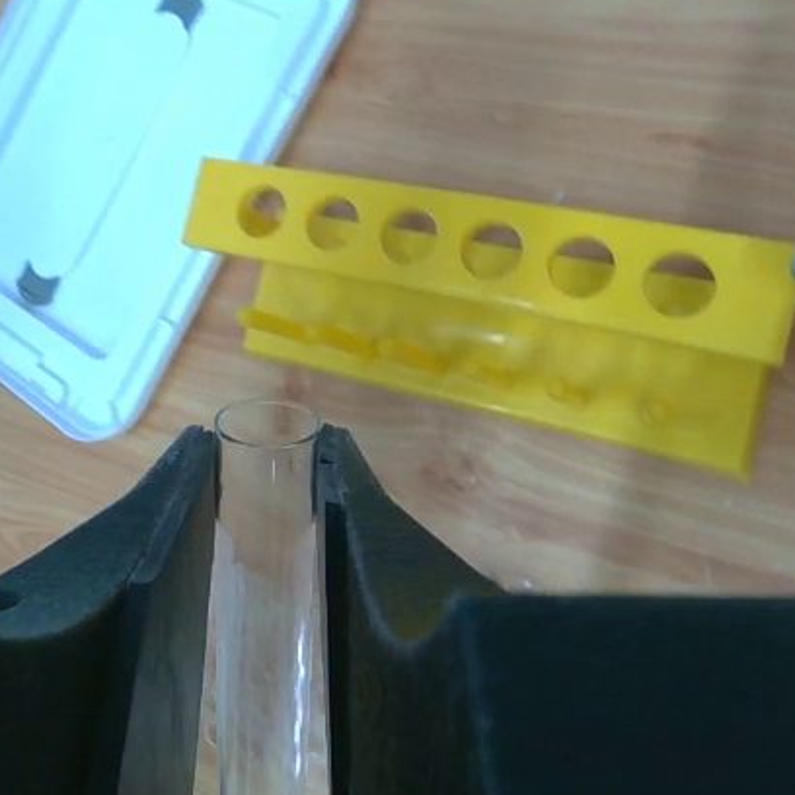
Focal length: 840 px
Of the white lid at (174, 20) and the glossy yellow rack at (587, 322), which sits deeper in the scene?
the white lid
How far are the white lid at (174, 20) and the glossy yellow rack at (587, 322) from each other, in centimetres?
approximately 31.4cm
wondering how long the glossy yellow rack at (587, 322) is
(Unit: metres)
approximately 0.225m
